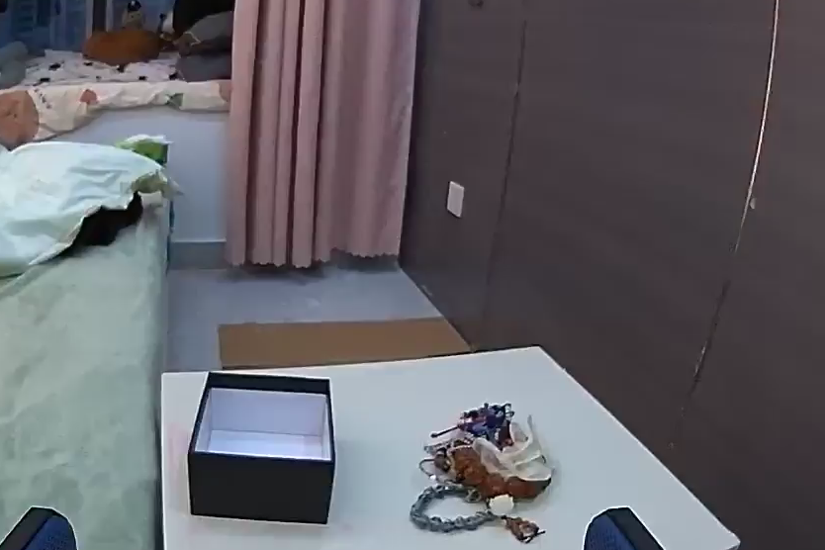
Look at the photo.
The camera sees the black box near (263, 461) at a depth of 41.0 centimetres.
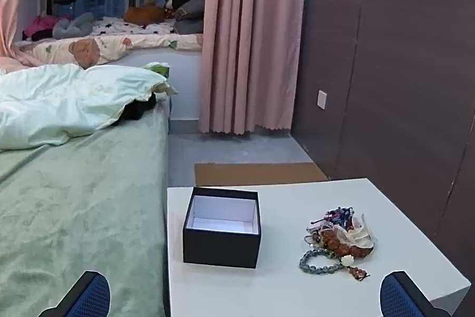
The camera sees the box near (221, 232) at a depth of 41.3 centimetres.
